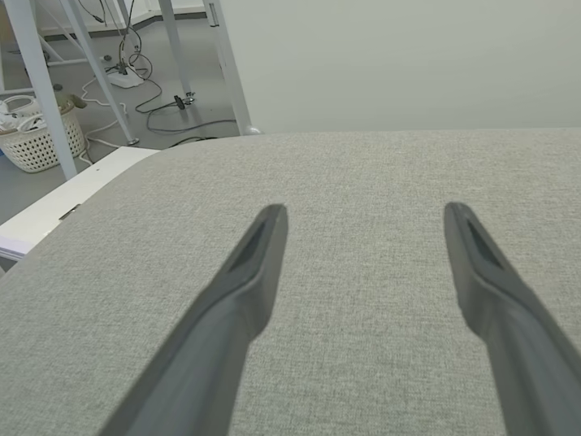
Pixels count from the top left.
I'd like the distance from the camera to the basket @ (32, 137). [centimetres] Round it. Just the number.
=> 129
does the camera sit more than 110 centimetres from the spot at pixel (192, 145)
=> no
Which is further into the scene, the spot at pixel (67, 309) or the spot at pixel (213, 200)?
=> spot at pixel (213, 200)
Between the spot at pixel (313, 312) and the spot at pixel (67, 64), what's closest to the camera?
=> spot at pixel (313, 312)
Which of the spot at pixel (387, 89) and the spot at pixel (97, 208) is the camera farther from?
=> spot at pixel (387, 89)
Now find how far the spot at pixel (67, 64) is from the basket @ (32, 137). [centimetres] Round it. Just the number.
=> 143
